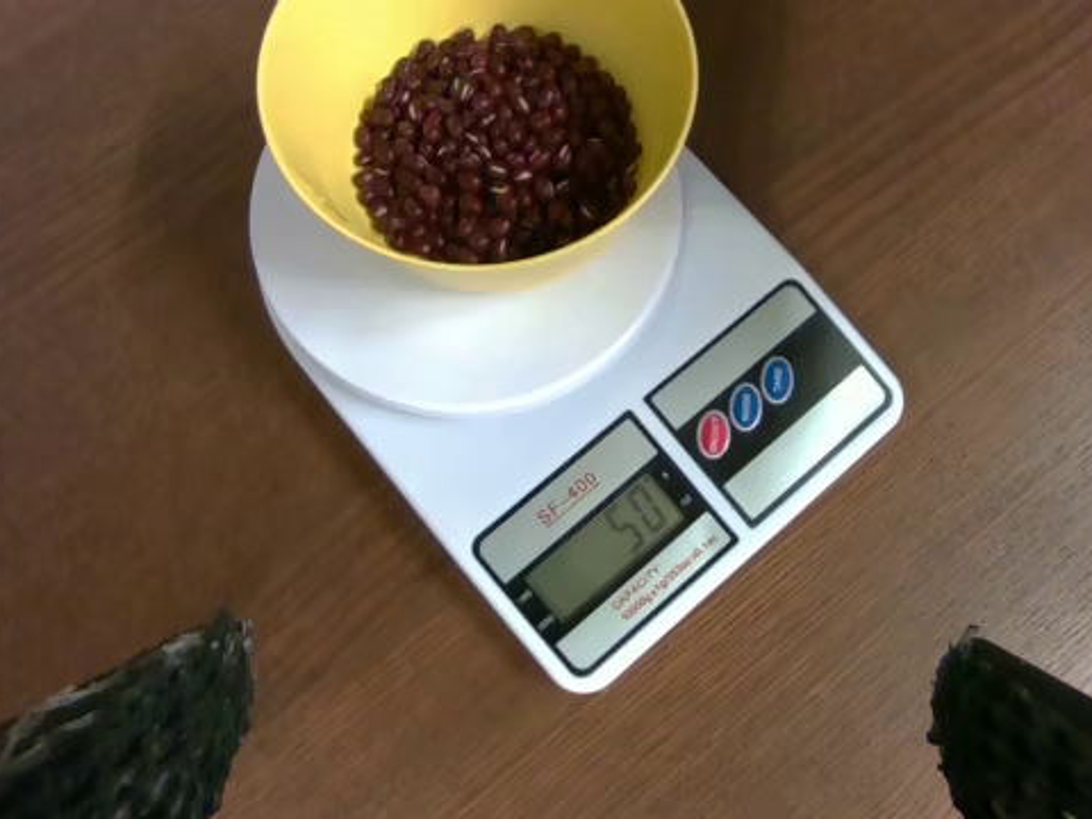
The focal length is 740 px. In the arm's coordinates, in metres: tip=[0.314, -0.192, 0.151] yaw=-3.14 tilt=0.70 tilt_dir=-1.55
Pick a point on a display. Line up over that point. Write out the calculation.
Display: pixel (613, 544)
Where the gripper would land: (610, 628)
Error right in the image ~ 0.001 m
Error up in the image ~ 0.026 m
Image right, in the arm's axes = (cos(yaw), sin(yaw)) = (cos(-3.14), sin(-3.14)) = (-1.000, -0.002)
Image up, in the arm's axes = (-sin(yaw), cos(yaw)) = (0.002, -1.000)
Move = error right * image right + error up * image up = 0.001 * (-1.000, -0.002) + 0.026 * (0.002, -1.000) = (-0.001, -0.026) m
Goal = tip + move = (0.314, -0.192) + (-0.001, -0.026) = (0.313, -0.218) m
Length of the move = sqrt((-0.001)**2 + (-0.026)**2) = 0.026 m
Lined up before the move (within 0.02 m)? 0.026 >= 0.02, so no
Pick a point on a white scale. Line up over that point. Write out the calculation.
White scale: pixel (613, 417)
Where the gripper would land: (610, 628)
Error right in the image ~ 0.001 m
Error up in the image ~ 0.067 m
Image right, in the arm's axes = (cos(yaw), sin(yaw)) = (cos(-3.14), sin(-3.14)) = (-1.000, -0.002)
Image up, in the arm's axes = (-sin(yaw), cos(yaw)) = (0.002, -1.000)
Move = error right * image right + error up * image up = 0.001 * (-1.000, -0.002) + 0.067 * (0.002, -1.000) = (-0.001, -0.067) m
Goal = tip + move = (0.314, -0.192) + (-0.001, -0.067) = (0.313, -0.259) m
Length of the move = sqrt((-0.001)**2 + (-0.067)**2) = 0.067 m
Lined up before the move (within 0.02 m)? 0.067 >= 0.02, so no
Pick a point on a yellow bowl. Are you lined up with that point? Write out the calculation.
Yellow bowl: pixel (335, 44)
Where the gripper would land: (610, 628)
Error right in the image ~ -0.083 m
Error up in the image ~ 0.169 m
Image right, in the arm's axes = (cos(yaw), sin(yaw)) = (cos(-3.14), sin(-3.14)) = (-1.000, -0.002)
Image up, in the arm's axes = (-sin(yaw), cos(yaw)) = (0.002, -1.000)
Move = error right * image right + error up * image up = -0.083 * (-1.000, -0.002) + 0.169 * (0.002, -1.000) = (0.083, -0.169) m
Goal = tip + move = (0.314, -0.192) + (0.083, -0.169) = (0.397, -0.361) m
Length of the move = sqrt(0.083**2 + (-0.169)**2) = 0.188 m
Lined up (within 0.02 m)? 0.188 >= 0.02, so no
